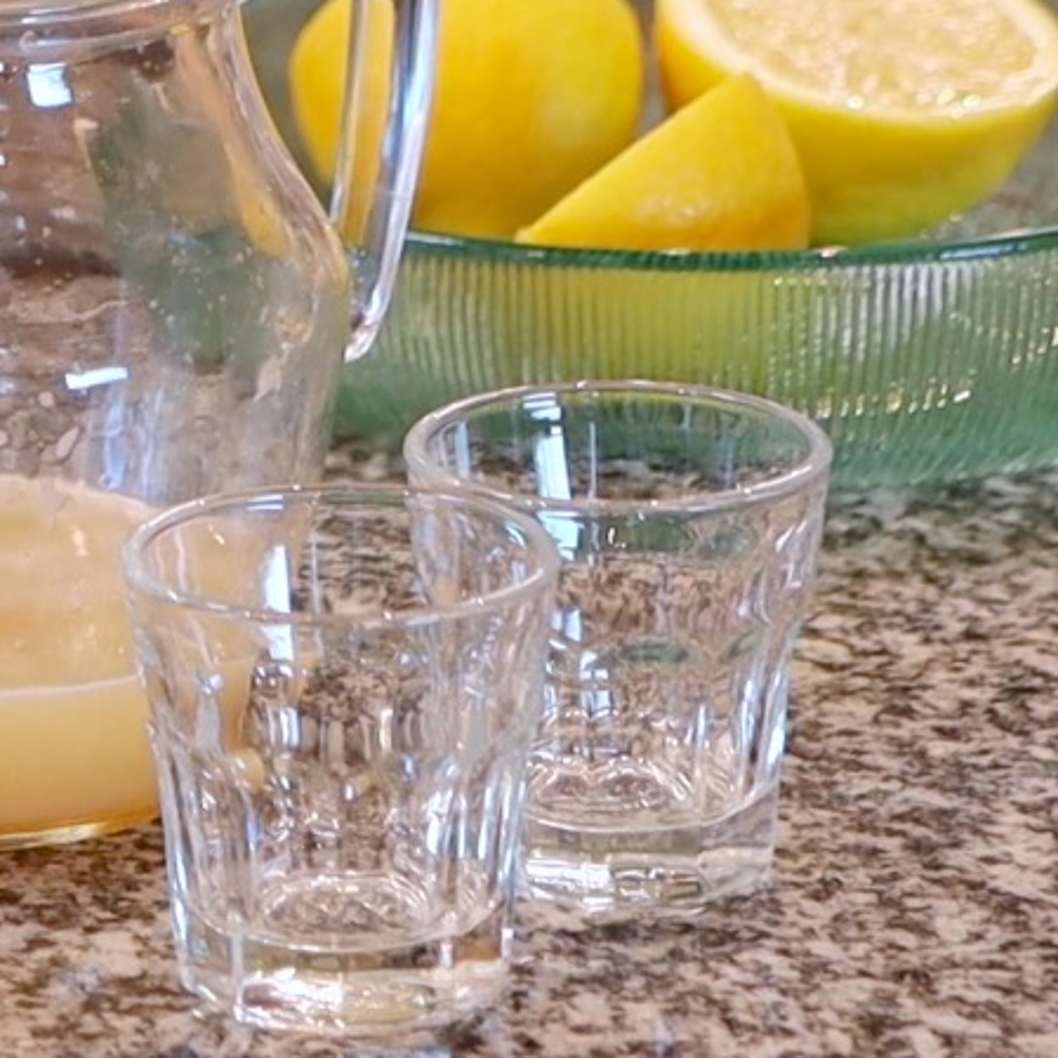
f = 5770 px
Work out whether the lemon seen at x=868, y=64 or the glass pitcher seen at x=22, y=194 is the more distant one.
the lemon
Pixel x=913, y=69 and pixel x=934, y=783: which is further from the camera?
pixel x=913, y=69
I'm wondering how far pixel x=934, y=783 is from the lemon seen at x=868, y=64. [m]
0.202 metres
